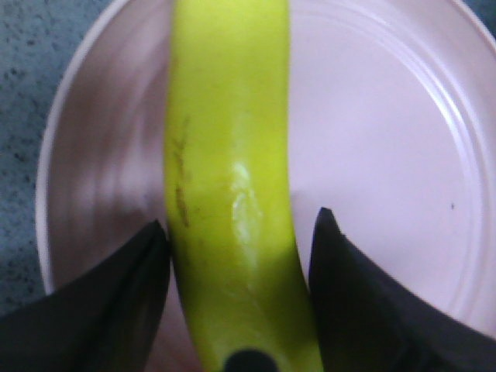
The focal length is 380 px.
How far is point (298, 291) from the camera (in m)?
0.110
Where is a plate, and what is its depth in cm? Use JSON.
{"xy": [393, 92], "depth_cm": 17.0}
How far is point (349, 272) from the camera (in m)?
0.093
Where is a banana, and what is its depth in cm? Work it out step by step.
Position in the image: (245, 300)
Opposite edges: (165, 194), (287, 182)
Size in pixels = √((287 - 165)² + (194 - 182)²) = 123 px
Physical size ≈ 3.6 cm
Depth = focal length · physical size / size in pixels = 380 · 3.6 / 123 = 11.1 cm
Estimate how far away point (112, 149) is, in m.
0.133
